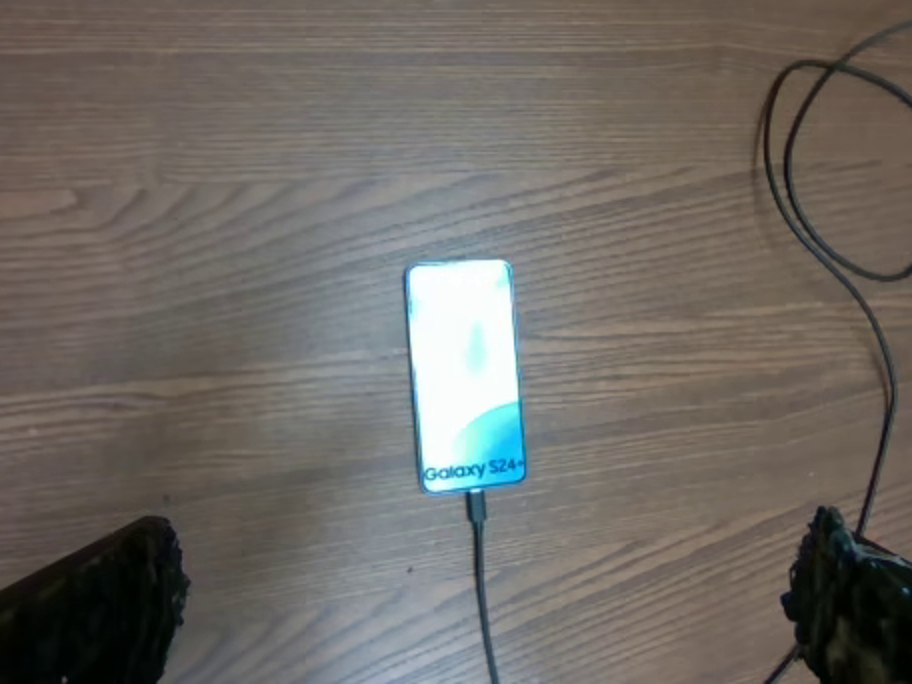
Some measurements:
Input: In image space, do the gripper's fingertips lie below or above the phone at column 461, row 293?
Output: The gripper's fingertips appear below the phone at column 461, row 293 in the photo.
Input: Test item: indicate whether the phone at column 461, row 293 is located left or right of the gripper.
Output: Left.
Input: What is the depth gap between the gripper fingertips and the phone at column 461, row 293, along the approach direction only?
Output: Around 13.7 inches to go.
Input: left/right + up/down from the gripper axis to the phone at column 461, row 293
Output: It's 1.1 inches to the left and 4.3 inches down in the gripper's frame.
